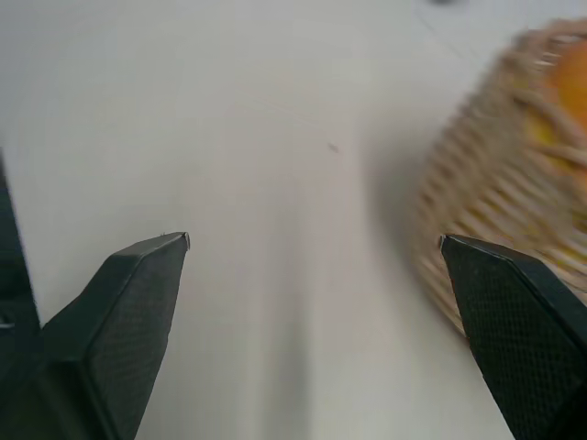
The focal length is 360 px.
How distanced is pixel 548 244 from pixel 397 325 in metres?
0.088

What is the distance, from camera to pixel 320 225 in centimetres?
21.7

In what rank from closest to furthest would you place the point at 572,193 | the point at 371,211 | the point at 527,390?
1. the point at 527,390
2. the point at 572,193
3. the point at 371,211

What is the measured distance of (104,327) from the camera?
5.7 cm

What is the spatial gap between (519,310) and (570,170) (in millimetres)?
76

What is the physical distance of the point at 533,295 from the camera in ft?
0.212

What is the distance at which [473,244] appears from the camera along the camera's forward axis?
8.9 cm

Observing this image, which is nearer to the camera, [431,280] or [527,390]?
[527,390]

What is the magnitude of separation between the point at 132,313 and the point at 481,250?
7.5 centimetres

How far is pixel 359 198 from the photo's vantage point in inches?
9.21

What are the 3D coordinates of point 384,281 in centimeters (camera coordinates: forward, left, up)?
(20.9, -5.5, -3.6)

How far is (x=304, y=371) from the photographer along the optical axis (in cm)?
17.2

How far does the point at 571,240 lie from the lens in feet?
0.407

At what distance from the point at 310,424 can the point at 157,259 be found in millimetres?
121

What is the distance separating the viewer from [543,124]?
0.409 ft

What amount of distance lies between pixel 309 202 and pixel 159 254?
151mm

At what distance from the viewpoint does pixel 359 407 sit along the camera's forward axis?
0.547ft

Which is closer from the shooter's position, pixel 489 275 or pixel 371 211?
pixel 489 275

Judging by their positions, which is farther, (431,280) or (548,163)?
(431,280)

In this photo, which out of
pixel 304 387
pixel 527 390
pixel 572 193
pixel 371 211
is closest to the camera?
pixel 527 390

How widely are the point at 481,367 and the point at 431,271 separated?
113mm

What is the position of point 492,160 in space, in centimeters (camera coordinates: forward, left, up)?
(14.5, -8.2, 2.3)

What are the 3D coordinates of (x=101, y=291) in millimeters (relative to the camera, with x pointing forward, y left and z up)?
(63, 33, -13)
